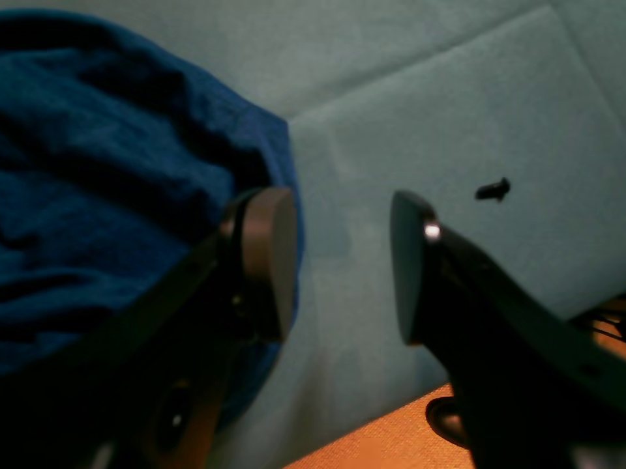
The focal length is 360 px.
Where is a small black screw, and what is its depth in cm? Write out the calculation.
Location: (493, 190)
Endpoints: (476, 199), (510, 186)
Span in the image = √((510 − 476)² + (199 − 186)²) = 36 px
Physical span ≈ 2.0 cm
Distance from the camera = focal length × physical span / span in the image = 360 × 2.0 / 36 = 20.0 cm
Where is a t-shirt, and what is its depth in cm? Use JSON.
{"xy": [53, 196], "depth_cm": 18.2}
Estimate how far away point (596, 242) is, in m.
0.199
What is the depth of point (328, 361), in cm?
18.0
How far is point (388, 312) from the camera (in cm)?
18.5
